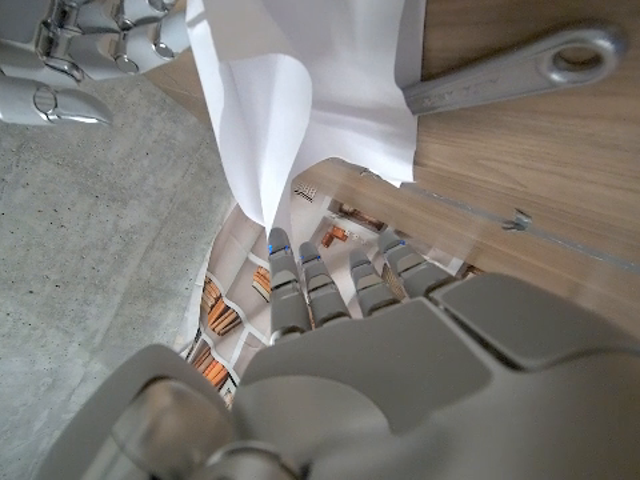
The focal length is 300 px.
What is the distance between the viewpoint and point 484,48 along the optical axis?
0.14m

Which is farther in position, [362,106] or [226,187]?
[226,187]

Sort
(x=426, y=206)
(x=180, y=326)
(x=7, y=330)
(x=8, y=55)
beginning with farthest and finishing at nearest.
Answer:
(x=180, y=326) → (x=7, y=330) → (x=426, y=206) → (x=8, y=55)

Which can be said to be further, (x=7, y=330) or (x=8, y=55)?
(x=7, y=330)

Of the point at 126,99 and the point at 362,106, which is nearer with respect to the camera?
the point at 362,106

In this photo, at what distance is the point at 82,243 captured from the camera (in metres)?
0.71

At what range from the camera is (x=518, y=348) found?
0.196 feet

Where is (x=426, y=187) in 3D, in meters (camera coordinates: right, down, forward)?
(0.109, -0.051, 0.334)

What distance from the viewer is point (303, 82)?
5.02 inches

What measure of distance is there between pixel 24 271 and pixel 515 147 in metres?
0.96

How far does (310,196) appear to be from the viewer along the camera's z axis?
0.81 meters

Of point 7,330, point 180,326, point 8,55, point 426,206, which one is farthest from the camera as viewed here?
point 180,326

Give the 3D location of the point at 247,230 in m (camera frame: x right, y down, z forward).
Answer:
(-0.236, -0.029, 0.923)

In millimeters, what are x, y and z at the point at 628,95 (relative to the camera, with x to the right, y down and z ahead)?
(115, -50, 131)

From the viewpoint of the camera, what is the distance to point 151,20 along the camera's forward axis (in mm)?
159

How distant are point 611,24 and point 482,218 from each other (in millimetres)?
229

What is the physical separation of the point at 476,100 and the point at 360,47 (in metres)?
0.07

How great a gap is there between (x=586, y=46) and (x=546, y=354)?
11.2cm

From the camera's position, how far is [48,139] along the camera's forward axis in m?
0.59

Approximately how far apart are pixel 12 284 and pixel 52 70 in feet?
2.52

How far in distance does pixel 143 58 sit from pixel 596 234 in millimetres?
319

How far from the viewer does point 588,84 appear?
134mm

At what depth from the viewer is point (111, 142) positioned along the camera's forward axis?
0.69m
